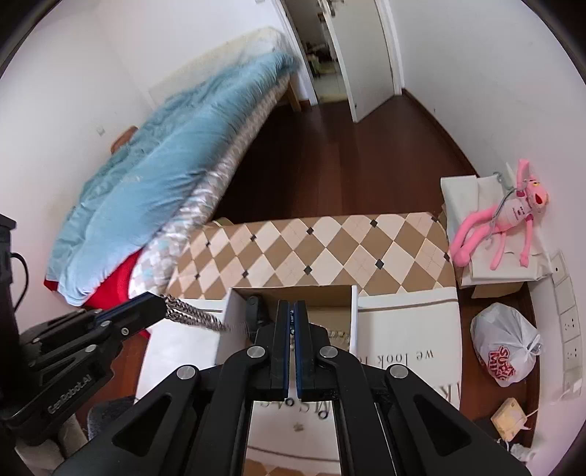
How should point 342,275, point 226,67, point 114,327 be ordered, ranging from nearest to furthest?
point 114,327, point 342,275, point 226,67

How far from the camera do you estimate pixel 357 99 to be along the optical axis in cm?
135.4

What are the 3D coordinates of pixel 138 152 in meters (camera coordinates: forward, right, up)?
(0.958, -0.848, 0.539)

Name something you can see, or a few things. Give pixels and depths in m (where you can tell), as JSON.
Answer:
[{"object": "box", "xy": [353, 315], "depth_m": 0.246}, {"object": "white plastic bag", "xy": [505, 348]}, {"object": "chain", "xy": [194, 315]}, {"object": "pink plush toy", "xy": [513, 216]}]

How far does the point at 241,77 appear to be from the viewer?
3.459 ft

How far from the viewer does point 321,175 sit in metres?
1.234

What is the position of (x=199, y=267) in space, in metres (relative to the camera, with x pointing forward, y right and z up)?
(0.471, -0.204, -0.040)

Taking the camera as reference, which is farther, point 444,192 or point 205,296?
point 444,192

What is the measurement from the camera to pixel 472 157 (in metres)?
0.806

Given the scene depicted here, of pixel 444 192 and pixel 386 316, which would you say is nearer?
pixel 386 316

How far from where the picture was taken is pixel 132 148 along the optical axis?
3.673 ft

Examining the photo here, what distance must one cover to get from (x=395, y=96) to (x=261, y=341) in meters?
2.394

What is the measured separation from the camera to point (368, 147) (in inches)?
50.04

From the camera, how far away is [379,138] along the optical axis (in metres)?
1.300

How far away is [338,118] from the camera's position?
5.292 ft

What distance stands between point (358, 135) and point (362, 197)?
2.092 feet

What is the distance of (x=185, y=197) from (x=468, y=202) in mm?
943

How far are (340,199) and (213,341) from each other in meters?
0.920
